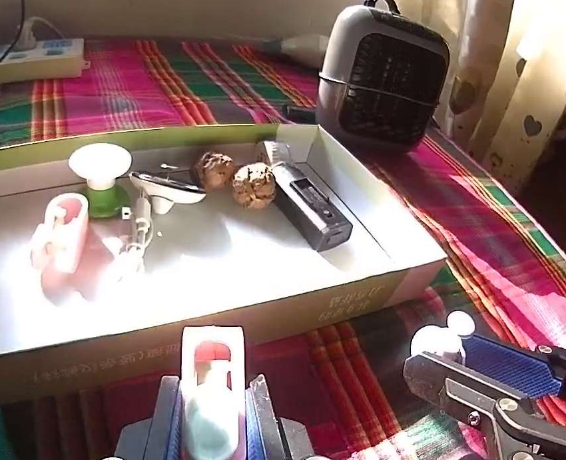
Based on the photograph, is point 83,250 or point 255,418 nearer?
point 255,418

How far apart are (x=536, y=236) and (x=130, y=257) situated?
40.4 cm

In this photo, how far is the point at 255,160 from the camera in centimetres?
29.7

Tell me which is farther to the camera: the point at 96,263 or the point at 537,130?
the point at 537,130

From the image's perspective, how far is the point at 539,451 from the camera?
3.89 inches

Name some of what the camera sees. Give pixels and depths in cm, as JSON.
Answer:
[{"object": "grey fan heater", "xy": [384, 76], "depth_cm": 34.2}, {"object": "pink case", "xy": [62, 244], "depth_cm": 18.4}, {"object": "shallow green-rimmed box", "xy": [92, 363], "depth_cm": 13.6}]

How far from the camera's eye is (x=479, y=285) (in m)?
0.285

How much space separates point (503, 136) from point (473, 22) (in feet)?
1.601

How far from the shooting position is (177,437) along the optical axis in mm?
85

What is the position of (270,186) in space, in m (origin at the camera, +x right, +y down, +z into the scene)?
(-0.008, -0.027, 0.252)

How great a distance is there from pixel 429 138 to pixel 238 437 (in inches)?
18.82

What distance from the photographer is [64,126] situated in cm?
29.1

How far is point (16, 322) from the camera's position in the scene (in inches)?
6.10

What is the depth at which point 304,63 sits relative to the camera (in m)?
0.546

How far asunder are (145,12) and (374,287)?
0.510 metres

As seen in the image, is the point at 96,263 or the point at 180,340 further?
the point at 96,263

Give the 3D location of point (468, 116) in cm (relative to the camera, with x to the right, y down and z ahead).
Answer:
(27.0, -16.8, 53.6)

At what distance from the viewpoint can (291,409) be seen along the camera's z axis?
170 mm
